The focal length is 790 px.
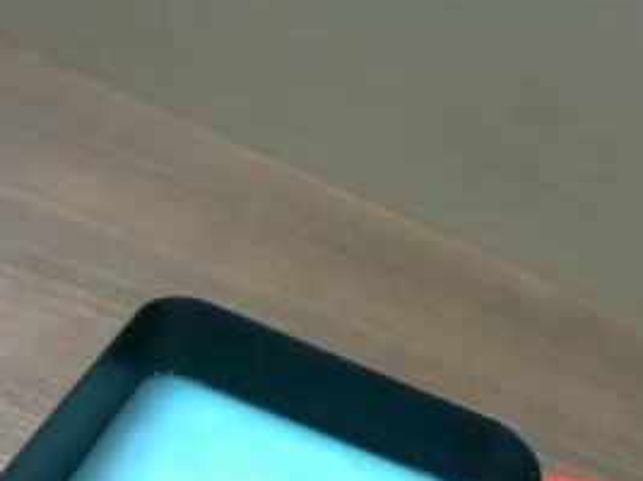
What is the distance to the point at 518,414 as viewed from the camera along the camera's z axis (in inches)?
17.33

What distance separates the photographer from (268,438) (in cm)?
35.1

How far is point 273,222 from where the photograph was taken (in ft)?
1.774

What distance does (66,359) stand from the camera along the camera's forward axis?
1.189 ft

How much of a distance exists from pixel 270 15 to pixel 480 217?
21.8 cm

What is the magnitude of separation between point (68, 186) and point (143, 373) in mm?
175

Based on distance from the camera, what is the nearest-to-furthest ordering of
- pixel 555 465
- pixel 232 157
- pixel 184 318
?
1. pixel 184 318
2. pixel 555 465
3. pixel 232 157

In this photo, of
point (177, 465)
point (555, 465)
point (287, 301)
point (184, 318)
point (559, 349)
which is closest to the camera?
point (177, 465)

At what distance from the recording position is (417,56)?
0.583 metres

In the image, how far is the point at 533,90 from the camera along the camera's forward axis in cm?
57.4

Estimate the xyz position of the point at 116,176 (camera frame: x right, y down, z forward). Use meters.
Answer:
(-0.125, -0.039, 0.520)

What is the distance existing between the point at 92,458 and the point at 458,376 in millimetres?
222

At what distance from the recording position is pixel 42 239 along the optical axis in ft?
1.430

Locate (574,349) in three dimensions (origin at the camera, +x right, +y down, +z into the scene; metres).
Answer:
(0.179, 0.077, 0.532)

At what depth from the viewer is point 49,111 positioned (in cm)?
56.6

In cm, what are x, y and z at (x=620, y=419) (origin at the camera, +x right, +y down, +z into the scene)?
(19.1, 11.5, 47.3)

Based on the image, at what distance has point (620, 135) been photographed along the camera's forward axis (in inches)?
22.50

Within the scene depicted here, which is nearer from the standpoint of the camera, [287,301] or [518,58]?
[287,301]

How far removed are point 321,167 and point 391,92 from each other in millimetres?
83

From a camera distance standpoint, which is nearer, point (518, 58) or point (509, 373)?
point (509, 373)

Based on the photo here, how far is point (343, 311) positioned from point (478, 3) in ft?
0.812

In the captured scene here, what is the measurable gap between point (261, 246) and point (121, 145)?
0.426ft

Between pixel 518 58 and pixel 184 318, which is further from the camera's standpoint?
pixel 518 58
